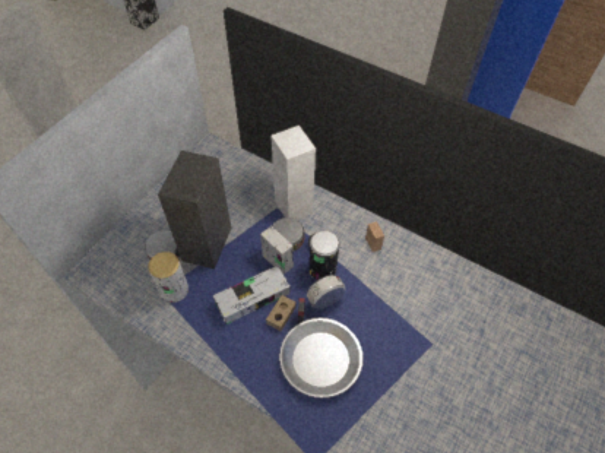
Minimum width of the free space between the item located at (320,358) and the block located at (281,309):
2.2 cm
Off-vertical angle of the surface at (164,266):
88°
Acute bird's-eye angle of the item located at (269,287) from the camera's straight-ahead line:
60°
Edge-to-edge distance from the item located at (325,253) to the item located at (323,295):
2.5 cm
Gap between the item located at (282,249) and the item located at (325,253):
3.8 cm
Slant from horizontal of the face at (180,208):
90°
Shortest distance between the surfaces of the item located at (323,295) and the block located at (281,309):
2.8 cm
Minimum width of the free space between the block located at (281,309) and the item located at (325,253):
8.4 cm
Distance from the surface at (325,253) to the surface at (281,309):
16.7 cm
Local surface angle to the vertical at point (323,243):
89°
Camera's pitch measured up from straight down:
35°
